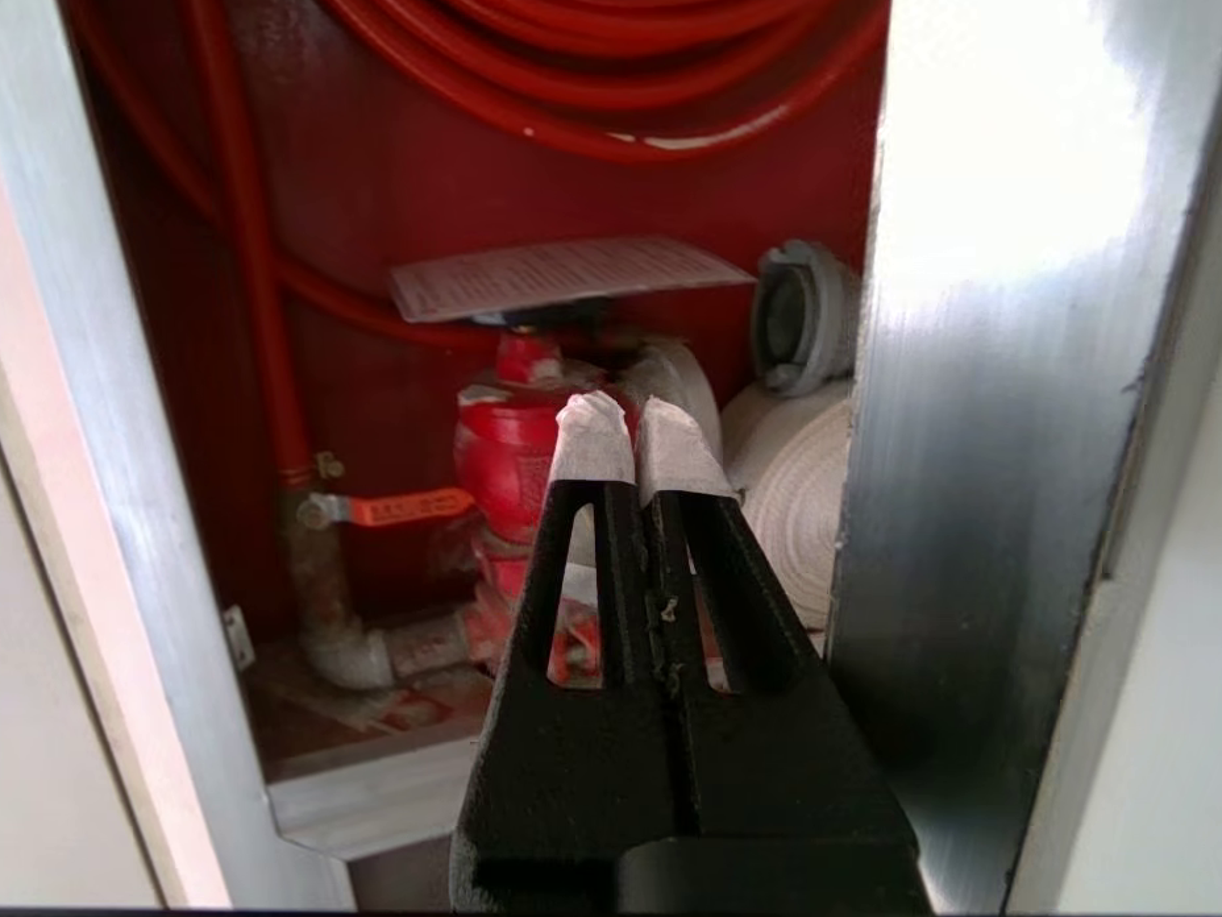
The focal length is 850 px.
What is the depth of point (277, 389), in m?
0.509
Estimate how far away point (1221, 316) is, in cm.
51.9
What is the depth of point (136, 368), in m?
0.391
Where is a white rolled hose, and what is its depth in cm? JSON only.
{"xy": [797, 490], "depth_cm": 59.1}
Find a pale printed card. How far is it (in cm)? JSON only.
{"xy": [566, 276], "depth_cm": 50.6}
